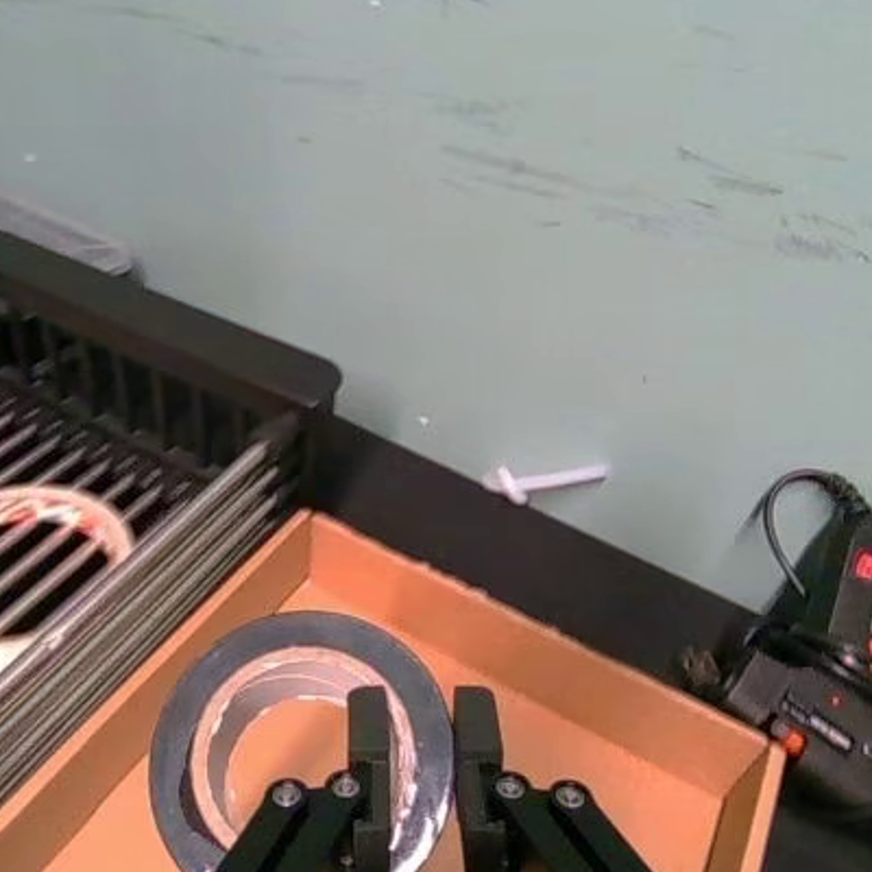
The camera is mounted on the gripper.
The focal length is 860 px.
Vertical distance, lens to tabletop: 29 centimeters.
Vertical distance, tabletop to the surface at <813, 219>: 18 centimeters.
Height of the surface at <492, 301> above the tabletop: 10 centimeters.
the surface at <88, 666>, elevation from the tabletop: 5 centimeters.
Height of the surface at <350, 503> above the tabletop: 0 centimeters.
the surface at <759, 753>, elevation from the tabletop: 3 centimeters.
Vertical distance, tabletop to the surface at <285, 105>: 16 centimeters.
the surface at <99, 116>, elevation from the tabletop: 12 centimeters.
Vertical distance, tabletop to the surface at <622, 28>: 22 centimeters.
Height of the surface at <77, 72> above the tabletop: 14 centimeters.
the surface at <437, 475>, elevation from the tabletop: 0 centimeters.
